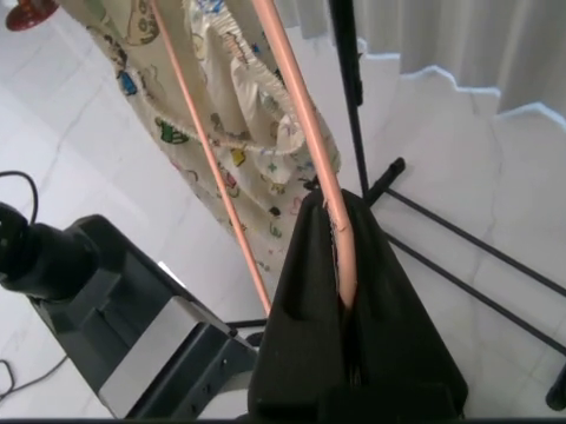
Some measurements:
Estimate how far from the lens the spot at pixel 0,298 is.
The spot at pixel 0,298 sits about 148.2 centimetres away.
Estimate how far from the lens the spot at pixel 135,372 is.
The spot at pixel 135,372 sits about 44.0 centimetres away.
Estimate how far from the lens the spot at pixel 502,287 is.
The spot at pixel 502,287 sits about 104.3 centimetres away.
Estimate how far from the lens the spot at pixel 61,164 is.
The spot at pixel 61,164 sits about 176.0 centimetres away.
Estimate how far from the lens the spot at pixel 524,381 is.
The spot at pixel 524,381 sits about 92.6 centimetres away.
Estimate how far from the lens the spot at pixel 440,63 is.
The spot at pixel 440,63 sits about 145.7 centimetres away.
